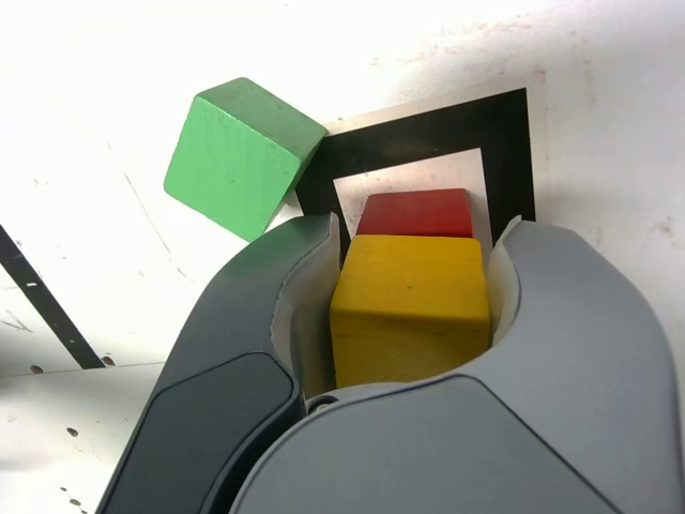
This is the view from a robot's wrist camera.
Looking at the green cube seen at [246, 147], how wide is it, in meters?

0.04 meters.

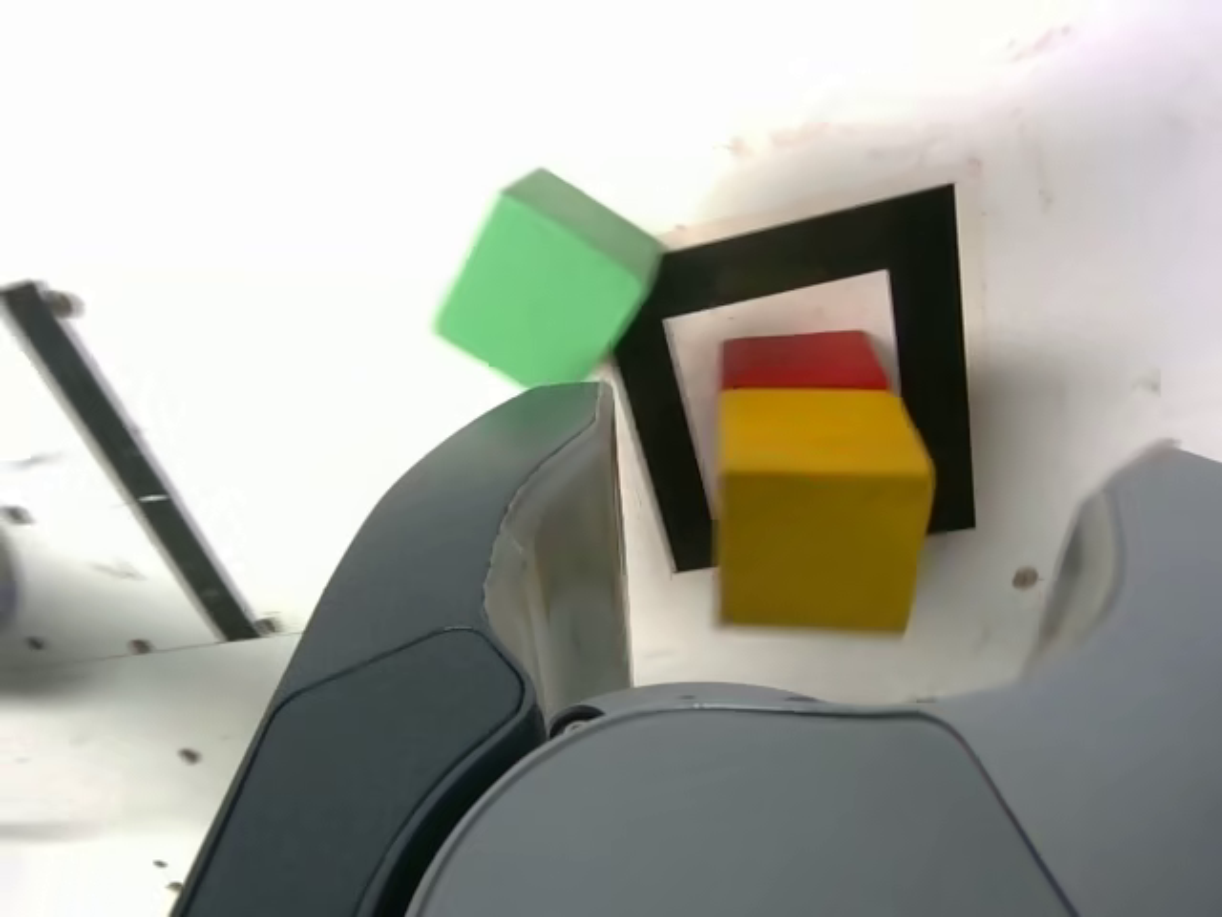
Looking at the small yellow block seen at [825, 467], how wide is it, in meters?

0.04 meters.

